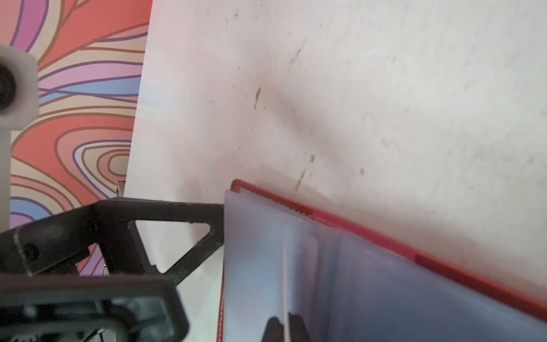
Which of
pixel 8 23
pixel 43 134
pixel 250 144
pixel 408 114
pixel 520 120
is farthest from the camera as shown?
pixel 43 134

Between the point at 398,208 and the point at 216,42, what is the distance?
0.577ft

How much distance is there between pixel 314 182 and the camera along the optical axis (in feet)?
0.399

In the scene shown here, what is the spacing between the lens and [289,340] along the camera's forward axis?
8.3 cm

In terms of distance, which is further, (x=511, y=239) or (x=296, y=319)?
(x=296, y=319)

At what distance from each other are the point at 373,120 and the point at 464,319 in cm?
5.7

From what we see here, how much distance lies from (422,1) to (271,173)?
9.0 cm

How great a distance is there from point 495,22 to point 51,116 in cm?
53.1

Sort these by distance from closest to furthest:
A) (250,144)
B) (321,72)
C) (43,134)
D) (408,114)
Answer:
1. (408,114)
2. (321,72)
3. (250,144)
4. (43,134)

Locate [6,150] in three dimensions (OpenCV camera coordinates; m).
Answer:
(-0.121, -0.009, 0.138)

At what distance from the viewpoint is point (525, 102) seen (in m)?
0.066

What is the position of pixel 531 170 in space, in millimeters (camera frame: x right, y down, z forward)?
(57, 0, 64)

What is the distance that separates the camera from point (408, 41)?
0.294 ft

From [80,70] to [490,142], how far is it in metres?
0.509

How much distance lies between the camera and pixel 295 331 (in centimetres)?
8.4

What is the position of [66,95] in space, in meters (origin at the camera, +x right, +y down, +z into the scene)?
(-0.301, -0.103, 0.441)

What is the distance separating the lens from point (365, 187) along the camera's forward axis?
101 millimetres

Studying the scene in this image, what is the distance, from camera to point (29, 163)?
0.453 meters

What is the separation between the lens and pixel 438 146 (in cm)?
8.1

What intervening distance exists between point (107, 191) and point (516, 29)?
1.870 ft

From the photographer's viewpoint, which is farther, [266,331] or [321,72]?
[321,72]

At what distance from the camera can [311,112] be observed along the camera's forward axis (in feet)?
0.409

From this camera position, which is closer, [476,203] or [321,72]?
[476,203]
